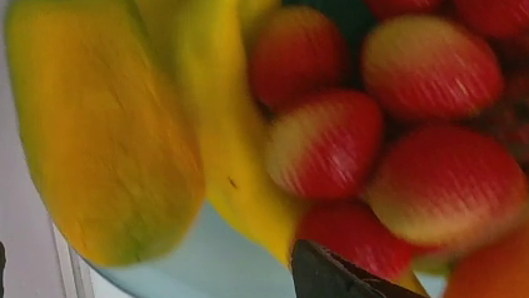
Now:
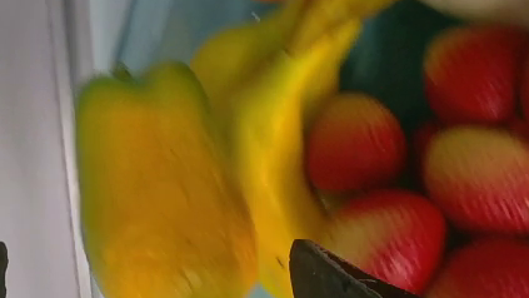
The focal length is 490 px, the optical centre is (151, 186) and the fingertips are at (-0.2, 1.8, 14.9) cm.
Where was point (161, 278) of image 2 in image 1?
[101, 190]
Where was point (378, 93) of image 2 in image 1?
[317, 4]
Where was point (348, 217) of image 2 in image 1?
[286, 117]
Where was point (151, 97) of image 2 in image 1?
[78, 6]
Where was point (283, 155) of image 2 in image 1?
[225, 69]
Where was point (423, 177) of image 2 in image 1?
[361, 72]
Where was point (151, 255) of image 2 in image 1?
[89, 168]
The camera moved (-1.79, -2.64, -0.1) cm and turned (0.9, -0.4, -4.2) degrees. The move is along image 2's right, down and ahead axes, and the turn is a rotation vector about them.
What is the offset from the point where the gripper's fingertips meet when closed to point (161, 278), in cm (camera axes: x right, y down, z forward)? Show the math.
Same point in image 1: (101, 190)
Lens distortion: small
Without the rotation = (101, 190) rotated by (-0.9, 0.4, 4.2) degrees = (104, 194)
Parallax in y = 194 - 278 = -84 px
Pixels from centre = 194 - 186 = 8 px
Depth = (focal length × move down - pixels from centre × move ahead) / parallax = (490 × (-2.64) - 8 × (-0.1)) / (-84) = (-1293.6 - (-0.8)) / (-84) = -1292.8 / (-84) = 15.4 cm
Right of the camera = (x - centre x) × depth / focal length = (161 - 151) × 15.4 / 490 = 0.3 cm
Down from the camera = (y - centre y) × depth / focal length = (278 - 186) × 15.4 / 490 = 2.9 cm
From the fingertips = (right, down, depth) - fingertips = (0.3, 2.9, 15.4) - (-0.2, 1.8, 14.9) = (0.5, 1.1, 0.5) cm
Between the fingers? maybe
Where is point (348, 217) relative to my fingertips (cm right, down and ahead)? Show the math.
Same point in image 1: (286, 117)
Lens distortion: small
Without the rotation = (286, 117) rotated by (-0.9, 0.4, 4.2) degrees = (294, 135)
Parallax in y = 135 - 217 = -82 px
Pixels from centre = 135 - 186 = -51 px
Depth = (focal length × move down - pixels from centre × move ahead) / parallax = (490 × (-2.64) - (-51) × (-0.1)) / (-82) = (-1293.6 - 5.1) / (-82) = -1298.7 / (-82) = 15.8 cm
Right of the camera = (x - centre x) × depth / focal length = (348 - 151) × 15.8 / 490 = 6.4 cm
Down from the camera = (y - centre y) × depth / focal length = (217 - 186) × 15.8 / 490 = 1.0 cm
From the fingertips = (right, down, depth) - fingertips = (6.4, 1.0, 15.8) - (-0.2, 1.8, 14.9) = (6.6, -0.8, 0.9) cm
Between the fingers? no
